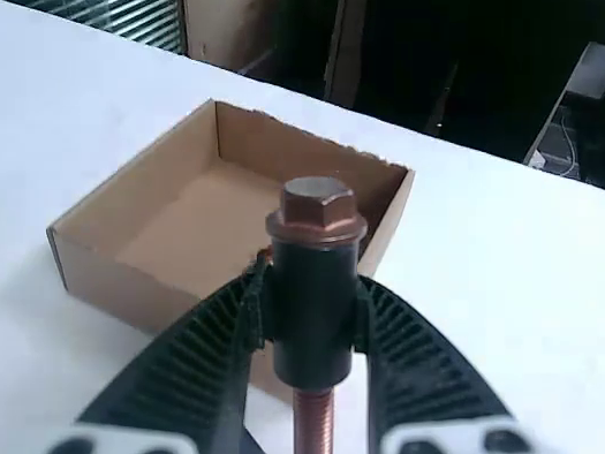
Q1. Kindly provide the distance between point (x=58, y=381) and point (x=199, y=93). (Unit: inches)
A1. 10.7

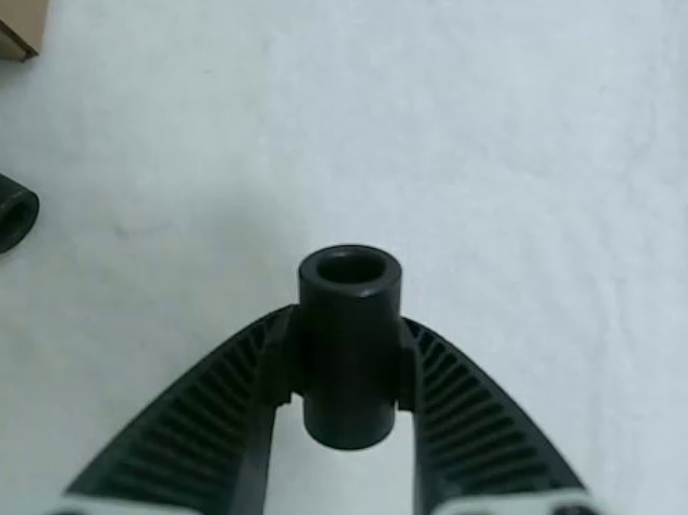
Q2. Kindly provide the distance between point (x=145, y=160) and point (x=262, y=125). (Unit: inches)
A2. 1.3

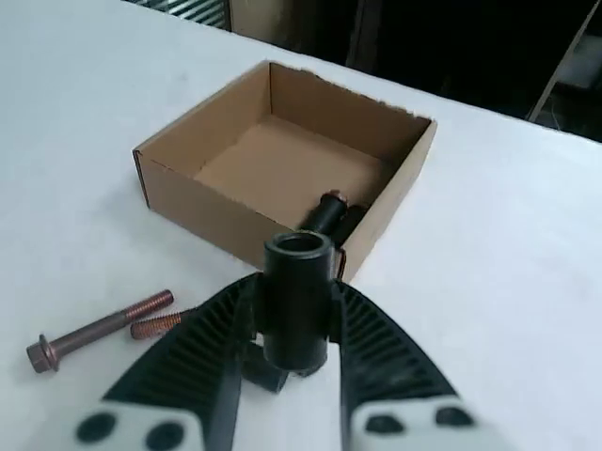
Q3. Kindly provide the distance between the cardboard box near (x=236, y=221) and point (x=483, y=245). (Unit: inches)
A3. 7.0

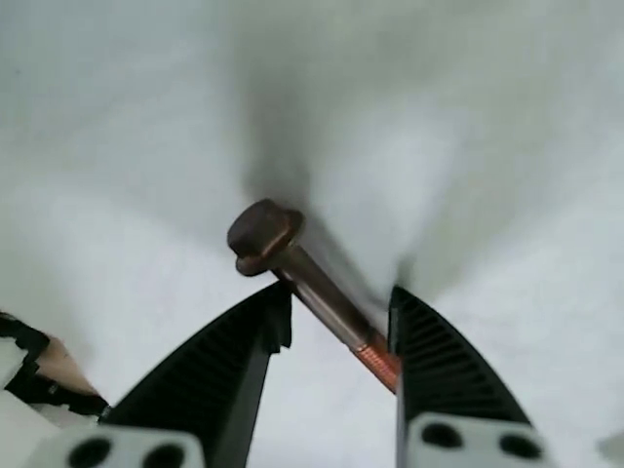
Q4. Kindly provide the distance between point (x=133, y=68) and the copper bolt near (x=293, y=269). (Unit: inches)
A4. 2.3

